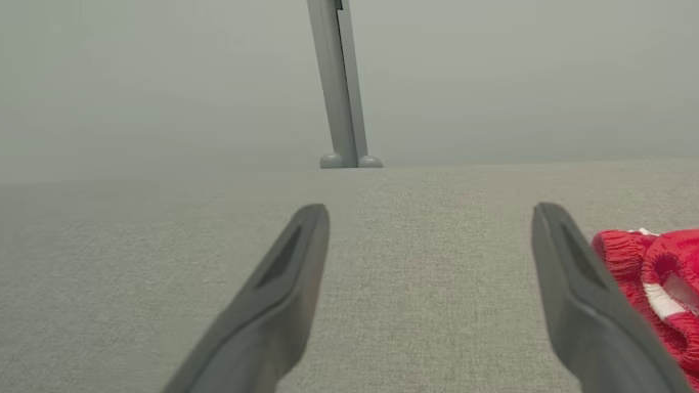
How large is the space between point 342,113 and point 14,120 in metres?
0.580

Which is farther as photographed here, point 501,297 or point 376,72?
point 376,72

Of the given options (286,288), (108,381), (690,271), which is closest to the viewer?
(286,288)

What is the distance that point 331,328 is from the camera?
0.991ft

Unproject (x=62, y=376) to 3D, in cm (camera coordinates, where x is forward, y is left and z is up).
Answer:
(30.5, 15.7, -9.9)

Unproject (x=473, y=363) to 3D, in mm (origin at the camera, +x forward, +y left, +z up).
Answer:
(263, -65, -88)

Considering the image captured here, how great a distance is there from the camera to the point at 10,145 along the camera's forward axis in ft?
3.200

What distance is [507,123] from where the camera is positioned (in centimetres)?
73.3

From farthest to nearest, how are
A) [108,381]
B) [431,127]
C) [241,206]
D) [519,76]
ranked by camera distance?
[431,127]
[519,76]
[241,206]
[108,381]

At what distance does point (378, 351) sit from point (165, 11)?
0.681m

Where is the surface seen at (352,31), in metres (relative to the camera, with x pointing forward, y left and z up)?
(0.720, -0.003, 0.237)

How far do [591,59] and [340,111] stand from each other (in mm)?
383

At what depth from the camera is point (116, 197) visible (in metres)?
0.513

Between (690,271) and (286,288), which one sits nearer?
(286,288)

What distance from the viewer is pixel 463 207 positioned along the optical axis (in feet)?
1.322

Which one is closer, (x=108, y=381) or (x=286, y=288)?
(x=286, y=288)

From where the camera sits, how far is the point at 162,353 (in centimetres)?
30.7

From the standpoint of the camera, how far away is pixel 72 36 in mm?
835

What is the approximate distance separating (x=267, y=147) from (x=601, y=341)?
2.694ft

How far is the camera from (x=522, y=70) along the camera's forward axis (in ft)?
2.253

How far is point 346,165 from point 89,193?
408 mm

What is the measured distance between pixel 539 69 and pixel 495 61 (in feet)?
0.207

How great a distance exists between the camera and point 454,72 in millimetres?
713
